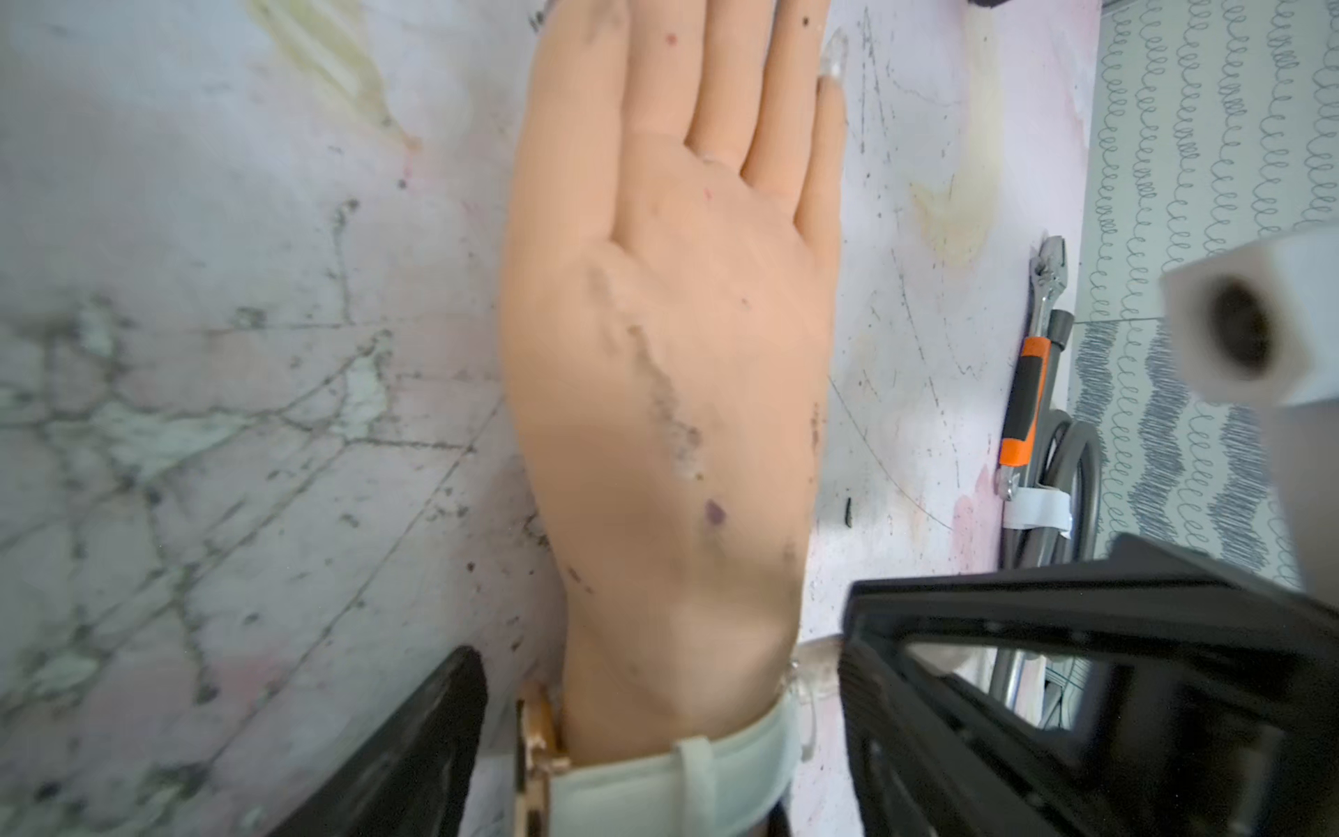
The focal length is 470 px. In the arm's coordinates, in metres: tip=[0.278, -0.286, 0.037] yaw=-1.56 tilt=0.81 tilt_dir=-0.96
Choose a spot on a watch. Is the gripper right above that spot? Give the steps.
Watch: at (674, 783)
Spot straight below the gripper: (661, 674)
Offset right in the picture ≈ -0.010 m (measured in the arm's xy plane; from this camera angle, the point appears right of the landing spot)
Offset up in the picture ≈ -0.007 m
Picture right, in the arm's axes = (cos(yaw), sin(yaw)) = (cos(-1.56), sin(-1.56)) = (0.011, -1.000)
Picture up, in the arm's axes = (-sin(yaw), cos(yaw)) = (1.000, 0.011)
Move = offset right × picture right + offset up × picture up = -0.010 × (0.011, -1.000) + (-0.007) × (1.000, 0.011) = (-0.007, 0.010) m
New position = tip + move = (0.278, -0.286) + (-0.007, 0.010) = (0.271, -0.276) m
Distance to move = √((-0.007)² + 0.010²) = 0.012 m
Lined up (within 0.02 m)? 0.012 < 0.02, so yes
